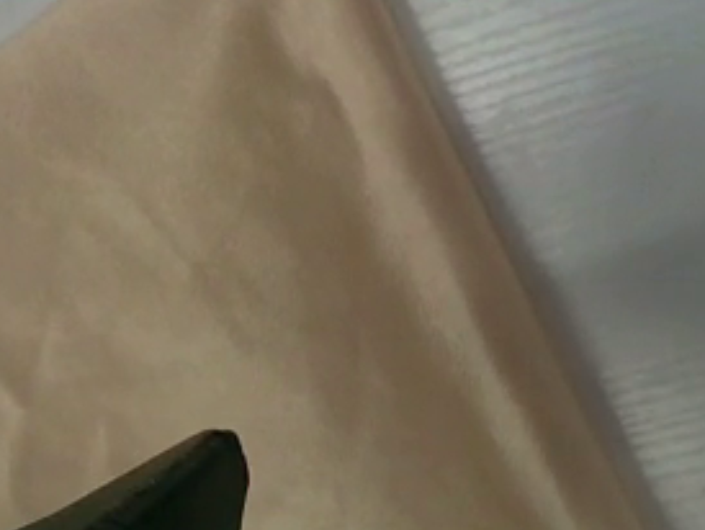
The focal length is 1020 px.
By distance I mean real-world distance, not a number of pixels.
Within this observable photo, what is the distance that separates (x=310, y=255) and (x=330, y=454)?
0.047 meters

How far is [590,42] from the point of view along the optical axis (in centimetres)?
19.9

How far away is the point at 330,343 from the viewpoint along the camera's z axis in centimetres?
23.2

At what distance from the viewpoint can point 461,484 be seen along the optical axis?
226mm

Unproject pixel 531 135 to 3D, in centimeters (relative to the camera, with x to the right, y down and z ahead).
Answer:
(3.7, -2.6, 20.7)

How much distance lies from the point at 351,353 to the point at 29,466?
0.316ft

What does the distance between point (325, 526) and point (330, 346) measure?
45 millimetres

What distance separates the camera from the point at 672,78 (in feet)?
0.636

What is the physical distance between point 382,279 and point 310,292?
0.018 m

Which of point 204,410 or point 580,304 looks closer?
point 580,304

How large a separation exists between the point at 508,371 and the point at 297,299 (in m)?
0.051

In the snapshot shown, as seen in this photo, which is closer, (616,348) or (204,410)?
(616,348)

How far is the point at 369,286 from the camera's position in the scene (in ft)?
0.739

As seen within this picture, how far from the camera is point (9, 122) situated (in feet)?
0.827

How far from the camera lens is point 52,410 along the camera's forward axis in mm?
264

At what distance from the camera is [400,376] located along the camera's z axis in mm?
227

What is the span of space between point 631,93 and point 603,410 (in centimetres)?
6.7

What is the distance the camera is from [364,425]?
233 mm

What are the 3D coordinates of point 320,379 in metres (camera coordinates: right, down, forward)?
(-0.007, 0.026, 0.235)

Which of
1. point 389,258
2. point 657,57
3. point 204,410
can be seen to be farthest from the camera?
point 204,410

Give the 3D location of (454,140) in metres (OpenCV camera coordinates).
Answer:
(0.022, -0.026, 0.213)

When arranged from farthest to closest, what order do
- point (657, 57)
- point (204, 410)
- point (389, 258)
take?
point (204, 410) > point (389, 258) > point (657, 57)

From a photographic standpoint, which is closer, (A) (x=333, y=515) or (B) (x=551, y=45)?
(B) (x=551, y=45)
